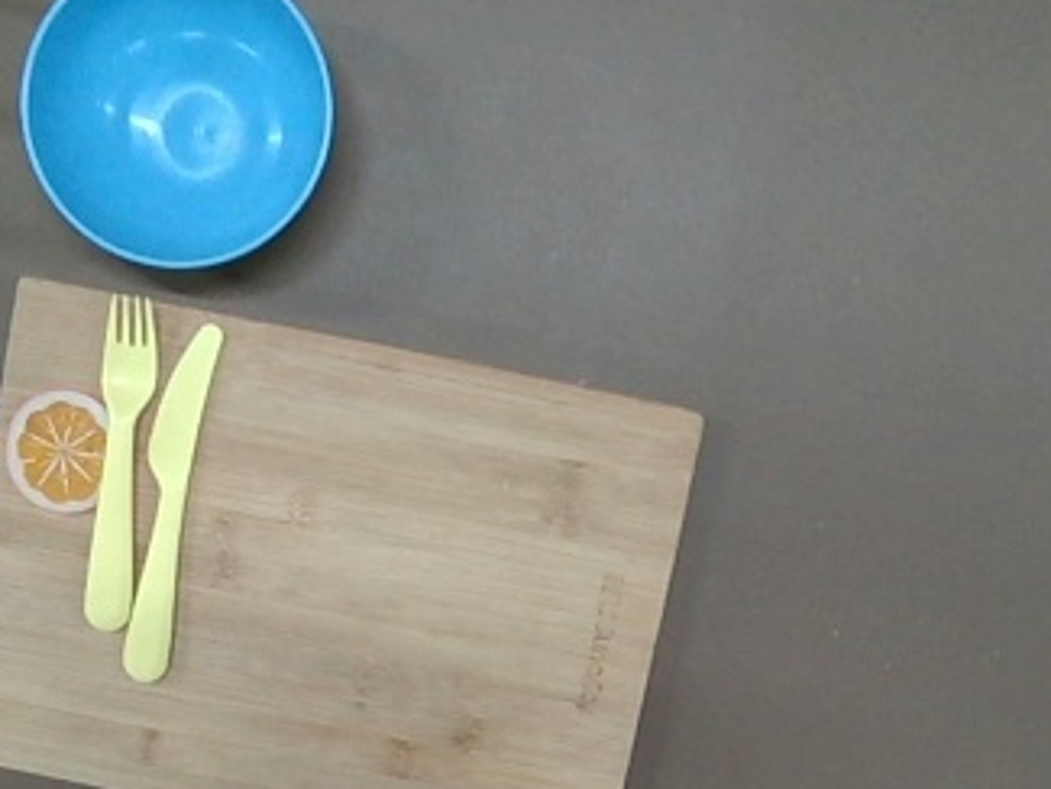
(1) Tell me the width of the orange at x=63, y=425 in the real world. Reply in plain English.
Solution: My estimate is 4.6 cm.
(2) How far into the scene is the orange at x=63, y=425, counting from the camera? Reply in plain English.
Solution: It's roughly 58.8 cm from the lens.
